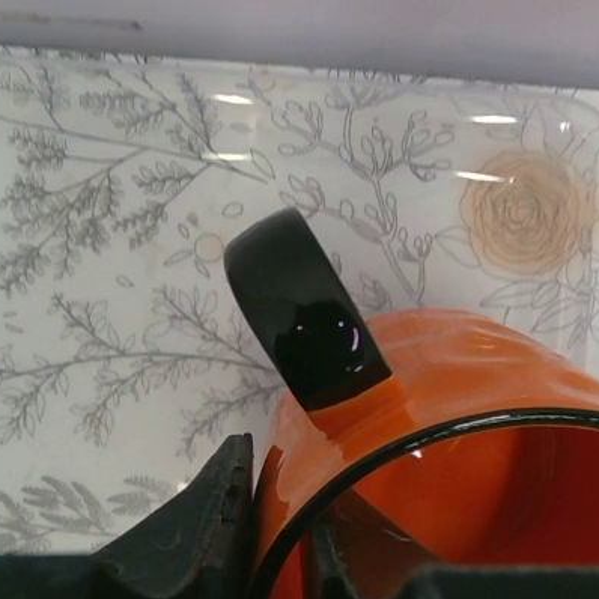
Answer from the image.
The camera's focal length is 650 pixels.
If a pan meant to centre the orange mug seen at (526, 470) went the wrong way, which edge of the view would the orange mug seen at (526, 470) drift toward, left or right? Right.
Suppose the picture is reflected across a vertical line. Would the orange mug seen at (526, 470) then sit to the left or right of the handle seen at (291, 294)? Left.
